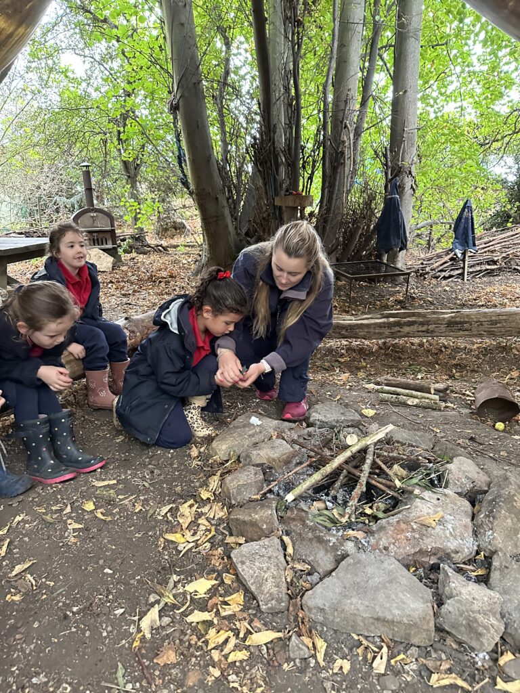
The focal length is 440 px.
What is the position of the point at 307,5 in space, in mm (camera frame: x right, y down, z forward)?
(544, -3937, 5113)

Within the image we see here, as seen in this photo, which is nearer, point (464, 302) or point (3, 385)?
point (3, 385)

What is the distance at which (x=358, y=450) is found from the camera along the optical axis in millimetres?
2207

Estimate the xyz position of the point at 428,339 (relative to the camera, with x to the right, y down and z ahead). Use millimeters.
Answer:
(1731, -73, 4555)

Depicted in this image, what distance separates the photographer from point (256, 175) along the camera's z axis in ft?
19.3

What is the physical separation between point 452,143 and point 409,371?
9.14 metres

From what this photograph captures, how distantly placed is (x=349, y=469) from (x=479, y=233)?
11.0 m

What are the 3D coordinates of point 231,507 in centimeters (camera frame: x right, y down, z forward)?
(-13, 74, 203)

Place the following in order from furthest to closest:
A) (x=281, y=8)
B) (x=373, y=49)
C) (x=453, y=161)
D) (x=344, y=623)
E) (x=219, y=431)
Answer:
(x=453, y=161) → (x=373, y=49) → (x=281, y=8) → (x=219, y=431) → (x=344, y=623)

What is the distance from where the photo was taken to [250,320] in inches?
113

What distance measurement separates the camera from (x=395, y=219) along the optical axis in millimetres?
6504

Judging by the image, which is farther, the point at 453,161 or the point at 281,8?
the point at 453,161

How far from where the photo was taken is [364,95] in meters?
6.82

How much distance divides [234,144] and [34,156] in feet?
28.0

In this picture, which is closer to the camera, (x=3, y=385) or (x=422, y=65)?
(x=3, y=385)

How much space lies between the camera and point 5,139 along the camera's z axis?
42.1 feet

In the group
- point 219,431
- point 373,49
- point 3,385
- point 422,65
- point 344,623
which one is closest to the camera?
point 344,623

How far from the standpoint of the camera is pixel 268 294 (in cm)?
270

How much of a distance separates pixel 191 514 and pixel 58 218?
529 inches

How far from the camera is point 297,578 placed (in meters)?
1.68

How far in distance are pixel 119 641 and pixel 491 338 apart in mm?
4349

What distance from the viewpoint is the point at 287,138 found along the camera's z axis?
5.62m

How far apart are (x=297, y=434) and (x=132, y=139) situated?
1040 centimetres
